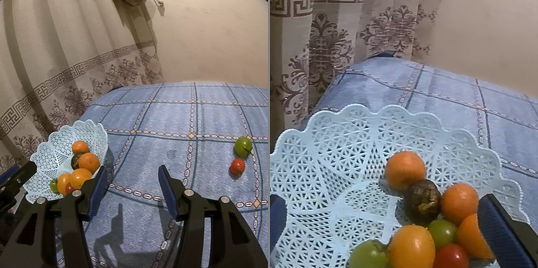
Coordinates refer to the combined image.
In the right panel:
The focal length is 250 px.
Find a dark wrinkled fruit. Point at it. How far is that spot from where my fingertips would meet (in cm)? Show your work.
Where the fingertips would meet: at (379, 194), depth: about 13.1 cm
Dark wrinkled fruit: at (422, 197), depth: about 20.2 cm
Ahead = object depth - fingertip depth = 20.2 - 13.1 = 7.1 cm
Right of the fingertips: about 3.6 cm
Down from the fingertips: about 2.3 cm
Distance = sqrt(ahead^2 + right^2 + down^2) = sqrt(7.1^2 + 3.6^2 + 2.3^2) = 8.3 cm
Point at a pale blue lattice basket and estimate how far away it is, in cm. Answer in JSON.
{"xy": [318, 147], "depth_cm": 23.1}
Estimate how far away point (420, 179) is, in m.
0.220
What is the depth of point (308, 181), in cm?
21.3
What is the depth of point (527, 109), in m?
0.442
